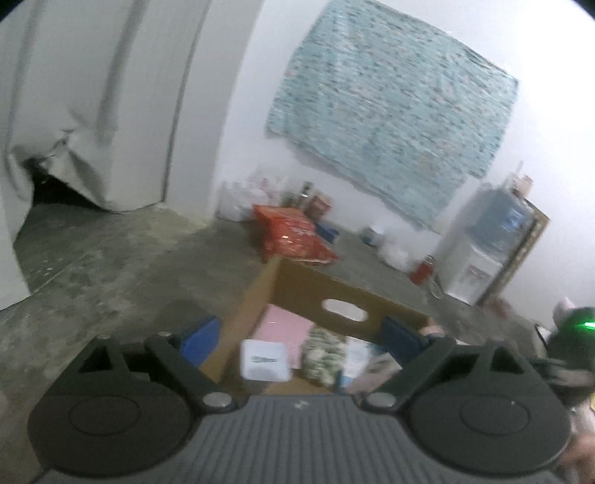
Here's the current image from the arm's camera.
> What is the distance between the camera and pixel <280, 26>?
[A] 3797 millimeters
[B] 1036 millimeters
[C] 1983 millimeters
B
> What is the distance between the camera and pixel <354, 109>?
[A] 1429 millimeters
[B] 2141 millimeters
A
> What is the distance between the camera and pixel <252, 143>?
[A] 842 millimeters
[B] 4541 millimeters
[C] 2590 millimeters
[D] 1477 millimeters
D
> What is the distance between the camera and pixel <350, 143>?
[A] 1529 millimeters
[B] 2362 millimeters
A
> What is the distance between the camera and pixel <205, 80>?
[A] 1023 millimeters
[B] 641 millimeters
A
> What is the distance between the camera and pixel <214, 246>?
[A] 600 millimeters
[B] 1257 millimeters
B
